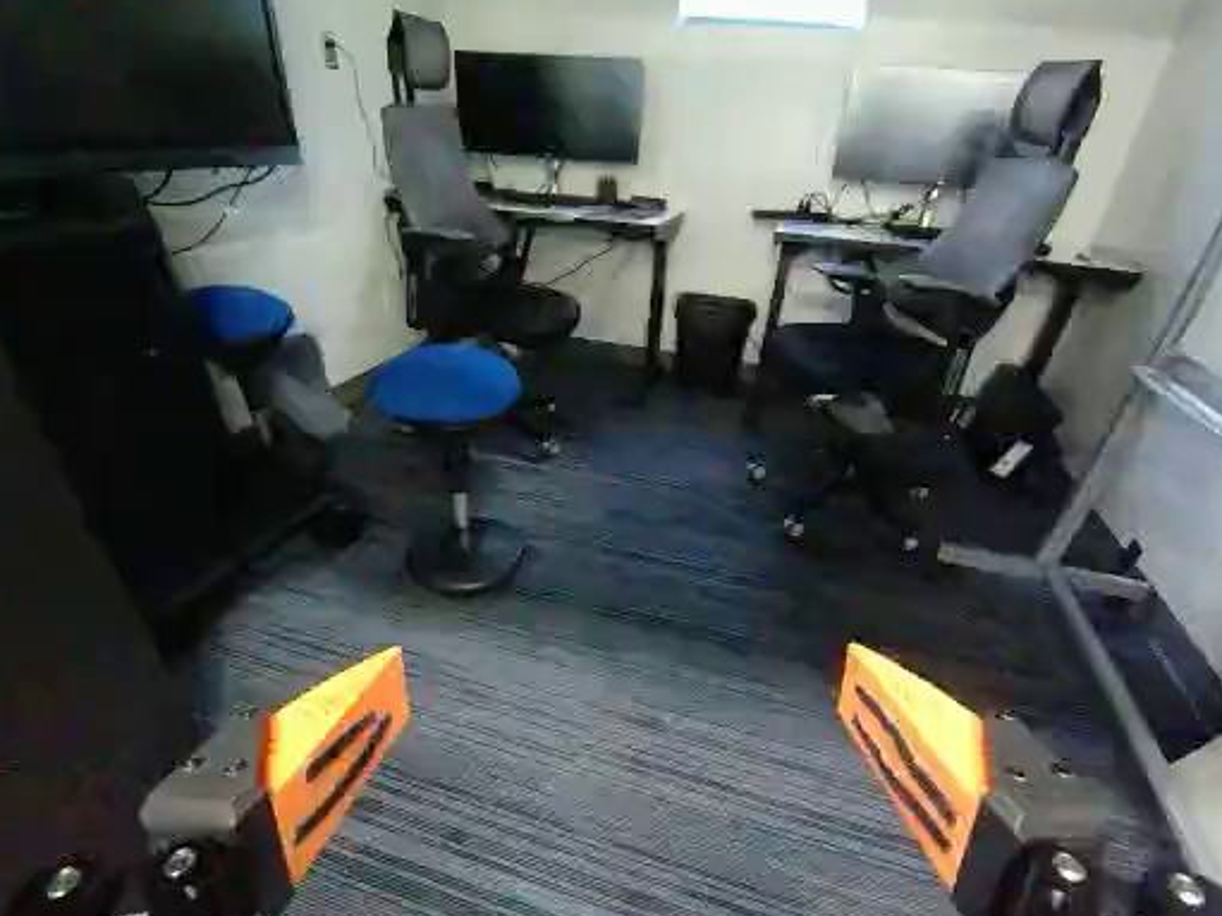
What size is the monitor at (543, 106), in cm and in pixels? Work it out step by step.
True size ≈ 82.1 cm
Opposite edges: (458, 103), (642, 111)
Apparent size = √((642 - 458)² + (111 - 103)²) = 184 px
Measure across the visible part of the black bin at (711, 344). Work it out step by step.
True size ≈ 31.2 cm
Opposite edges: (677, 340), (741, 348)
Apparent size = √((741 - 677)² + (348 - 340)²) = 64 px
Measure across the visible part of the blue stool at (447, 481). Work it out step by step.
True size ≈ 61.1 cm
Opposite edges: (444, 344), (451, 593)
Apparent size = √((451 - 444)² + (593 - 344)²) = 249 px
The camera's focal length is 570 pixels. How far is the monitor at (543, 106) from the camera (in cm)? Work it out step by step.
Distance from the camera = focal length · true size / apparent size = 570 · 82.1 / 184 = 254.3 cm
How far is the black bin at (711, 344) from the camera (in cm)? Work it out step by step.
Distance from the camera = focal length · true size / apparent size = 570 · 31.2 / 64 = 277.9 cm
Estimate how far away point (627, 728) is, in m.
1.210
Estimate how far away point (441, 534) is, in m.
1.624
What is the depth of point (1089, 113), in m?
1.343
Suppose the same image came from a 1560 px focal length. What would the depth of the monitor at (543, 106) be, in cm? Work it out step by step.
Distance from the camera = focal length · true size / apparent size = 1560 · 82.1 / 184 = 696.1 cm
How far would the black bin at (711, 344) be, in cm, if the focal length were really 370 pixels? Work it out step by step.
Distance from the camera = focal length · true size / apparent size = 370 · 31.2 / 64 = 180.4 cm
